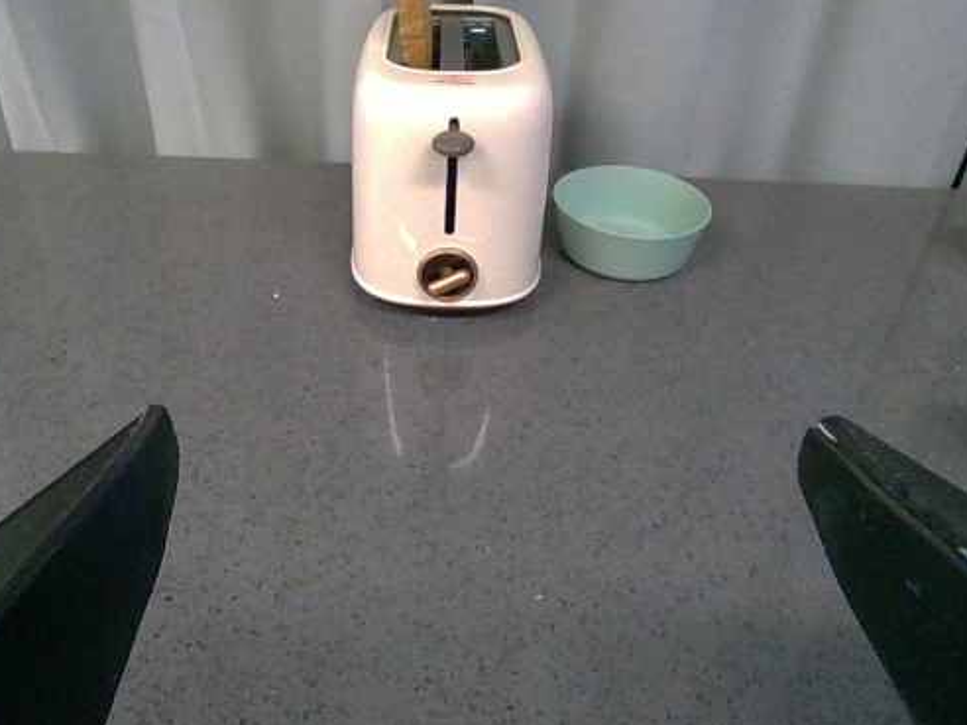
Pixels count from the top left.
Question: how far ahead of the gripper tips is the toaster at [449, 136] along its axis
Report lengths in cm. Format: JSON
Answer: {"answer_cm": 34.7}

